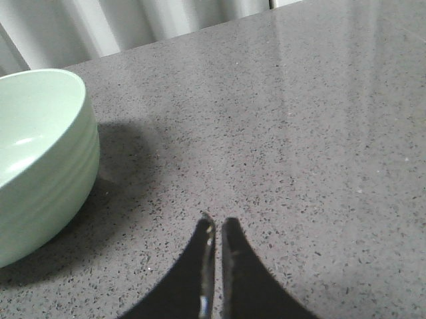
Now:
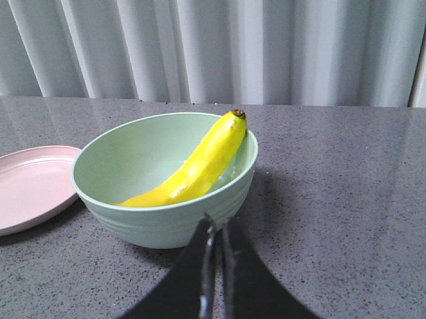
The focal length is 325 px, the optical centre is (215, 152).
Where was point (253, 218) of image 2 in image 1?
[125, 186]
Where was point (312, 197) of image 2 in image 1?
[189, 136]
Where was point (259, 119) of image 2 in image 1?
[119, 68]
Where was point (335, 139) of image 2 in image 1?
[204, 64]
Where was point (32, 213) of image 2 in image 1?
out of view
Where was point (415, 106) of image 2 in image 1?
[276, 6]
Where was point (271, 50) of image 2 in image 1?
out of view
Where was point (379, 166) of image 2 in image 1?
[253, 78]
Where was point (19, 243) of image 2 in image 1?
out of view
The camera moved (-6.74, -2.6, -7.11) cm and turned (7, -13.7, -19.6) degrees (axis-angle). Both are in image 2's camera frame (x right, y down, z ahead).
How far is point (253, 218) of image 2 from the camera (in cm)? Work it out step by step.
Same point in image 1: (125, 186)
Lens distortion: small
Without the rotation = (125, 186) rotated by (-7, 13.7, 19.6) degrees = (190, 205)
Parallax in x = 190 - 253 = -63 px
Pixels from centre = 190 - 215 = -25 px
Depth = (focal length × move right - pixels from centre × move ahead) / parallax = (325 × (-6.74) - (-25) × (-7.11)) / (-63) = (-2190.5 - 177.75) / (-63) = -2368.25 / (-63) = 37.6 cm
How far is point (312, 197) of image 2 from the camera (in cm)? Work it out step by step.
Same point in image 1: (189, 136)
Lens distortion: small
Without the rotation = (189, 136) rotated by (-7, 13.7, 19.6) degrees = (266, 181)
Parallax in x = 266 - 312 = -46 px
Pixels from centre = 266 - 215 = 51 px
Depth = (focal length × move right - pixels from centre × move ahead) / parallax = (325 × (-6.74) - 51 × (-7.11)) / (-46) = (-2190.5 - (-362.61)) / (-46) = -1827.89 / (-46) = 39.7 cm
